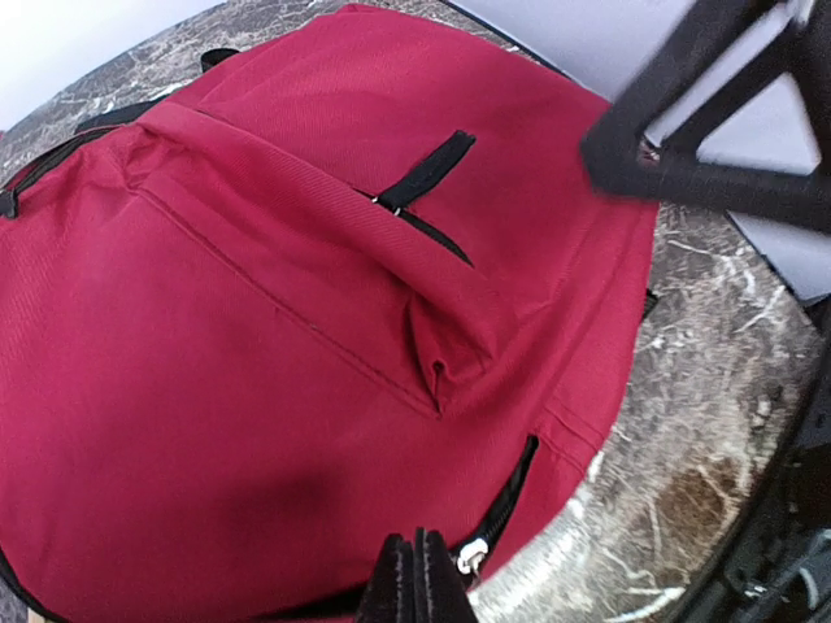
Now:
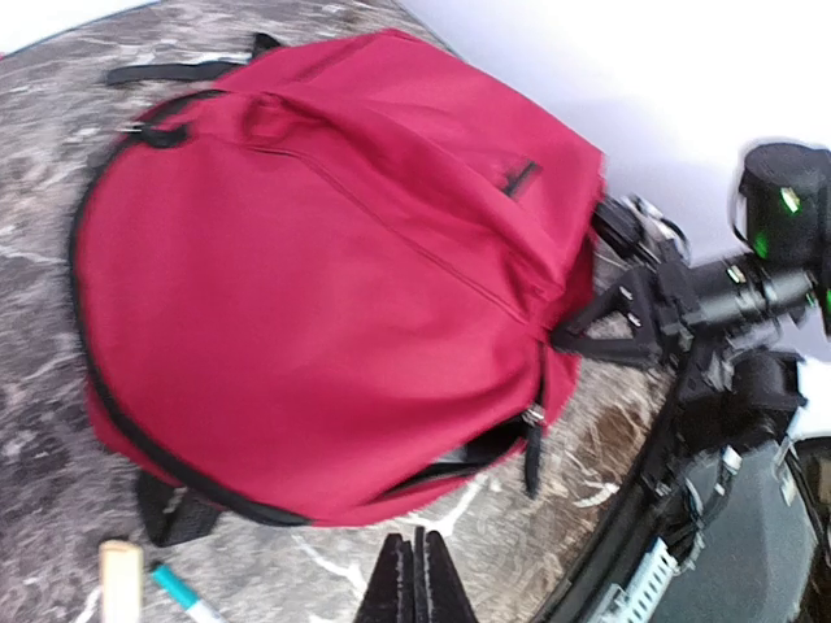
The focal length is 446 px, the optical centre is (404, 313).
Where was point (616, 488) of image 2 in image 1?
[679, 592]
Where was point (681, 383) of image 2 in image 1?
[803, 420]
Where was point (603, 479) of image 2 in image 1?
[660, 582]
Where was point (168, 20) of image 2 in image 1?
[140, 61]
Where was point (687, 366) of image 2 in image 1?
[815, 393]
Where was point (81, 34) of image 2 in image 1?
[62, 97]
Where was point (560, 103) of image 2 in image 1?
[609, 48]
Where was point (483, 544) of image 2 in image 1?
out of view
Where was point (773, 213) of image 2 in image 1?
out of view
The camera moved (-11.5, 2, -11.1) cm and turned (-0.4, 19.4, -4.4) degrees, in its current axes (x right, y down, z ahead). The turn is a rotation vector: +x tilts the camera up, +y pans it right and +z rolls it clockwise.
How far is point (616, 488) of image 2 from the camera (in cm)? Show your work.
In image 1: (679, 592)
Lens distortion: too large to triangulate
Depth by eye ≈ 35.7 cm
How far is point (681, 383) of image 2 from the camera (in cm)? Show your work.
In image 1: (803, 420)
Lens distortion: too large to triangulate
Depth by eye ≈ 43.9 cm
